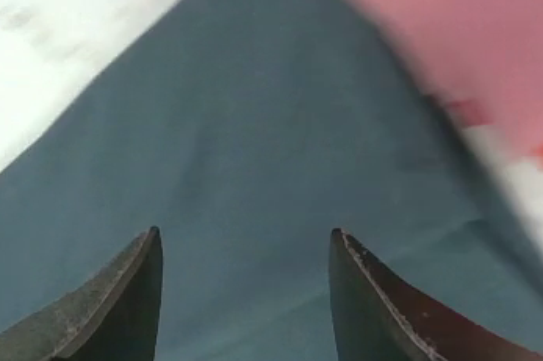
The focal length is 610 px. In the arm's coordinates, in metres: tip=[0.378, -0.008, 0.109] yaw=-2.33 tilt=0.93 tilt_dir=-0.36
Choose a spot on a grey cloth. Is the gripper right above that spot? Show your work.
Grey cloth: pixel (260, 124)
Going straight down, the gripper lands at: (363, 209)
Error right in the picture ≈ -0.043 m
Error up in the picture ≈ 0.034 m
Picture right, in the arm's axes = (cos(yaw), sin(yaw)) = (cos(-2.33), sin(-2.33)) = (-0.688, -0.725)
Picture up, in the arm's axes = (-sin(yaw), cos(yaw)) = (0.725, -0.688)
Move = error right · picture right + error up · picture up = -0.043 · (-0.688, -0.725) + 0.034 · (0.725, -0.688) = (0.054, 0.008) m
Target = tip + move = (0.378, -0.008) + (0.054, 0.008) = (0.432, 0.000) m
Distance to move = √(0.054² + 0.008²) = 0.055 m
Lined up (within 0.02 m)? 0.055 ≥ 0.02, so no
